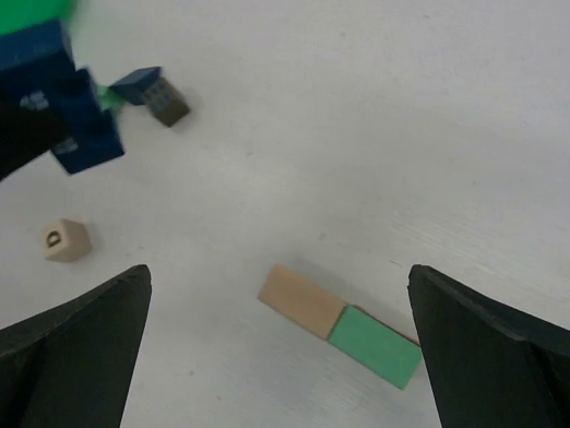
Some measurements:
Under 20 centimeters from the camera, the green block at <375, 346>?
nope
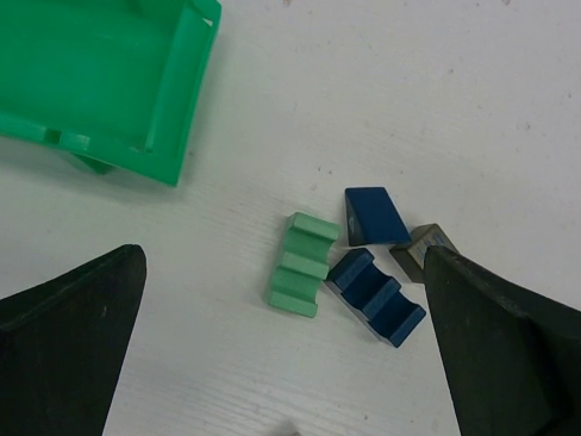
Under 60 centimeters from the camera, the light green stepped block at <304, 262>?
yep
